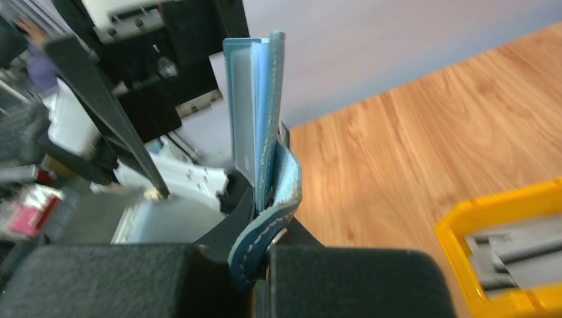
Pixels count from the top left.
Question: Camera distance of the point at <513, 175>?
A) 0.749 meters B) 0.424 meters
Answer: B) 0.424 meters

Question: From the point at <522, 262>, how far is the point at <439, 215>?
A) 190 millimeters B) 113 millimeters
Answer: B) 113 millimeters

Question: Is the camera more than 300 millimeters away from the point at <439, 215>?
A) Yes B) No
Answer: A) Yes

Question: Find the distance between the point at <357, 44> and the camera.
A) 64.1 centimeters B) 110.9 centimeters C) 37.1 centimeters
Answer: A) 64.1 centimeters

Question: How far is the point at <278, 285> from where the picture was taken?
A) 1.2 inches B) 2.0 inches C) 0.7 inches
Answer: A) 1.2 inches

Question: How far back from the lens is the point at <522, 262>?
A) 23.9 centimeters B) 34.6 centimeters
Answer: B) 34.6 centimeters

